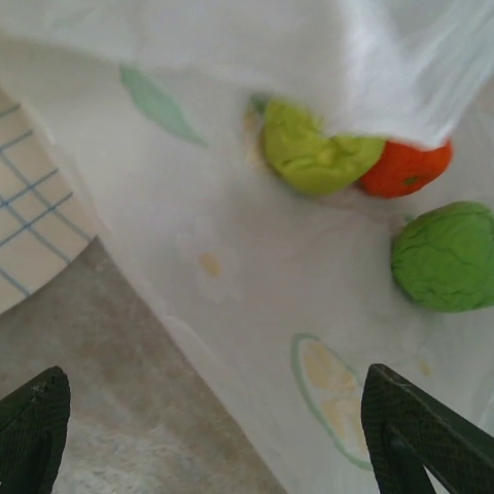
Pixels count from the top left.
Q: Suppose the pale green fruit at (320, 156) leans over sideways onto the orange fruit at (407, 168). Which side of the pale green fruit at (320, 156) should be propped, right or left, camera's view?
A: Right.
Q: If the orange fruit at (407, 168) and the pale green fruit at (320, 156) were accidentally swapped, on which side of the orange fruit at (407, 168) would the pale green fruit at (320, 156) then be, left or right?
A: Right.
